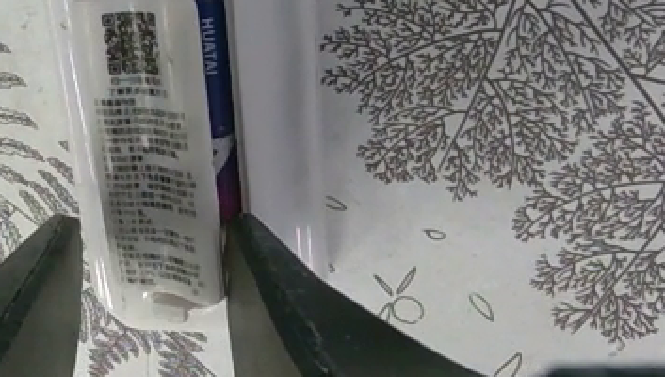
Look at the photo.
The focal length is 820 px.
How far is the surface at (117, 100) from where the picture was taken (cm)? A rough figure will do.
13
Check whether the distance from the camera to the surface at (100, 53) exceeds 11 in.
no
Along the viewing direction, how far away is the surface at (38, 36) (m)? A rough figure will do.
0.16
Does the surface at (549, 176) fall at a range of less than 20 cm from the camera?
yes
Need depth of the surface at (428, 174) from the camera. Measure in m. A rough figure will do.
0.17
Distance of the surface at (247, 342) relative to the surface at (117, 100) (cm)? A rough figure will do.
4
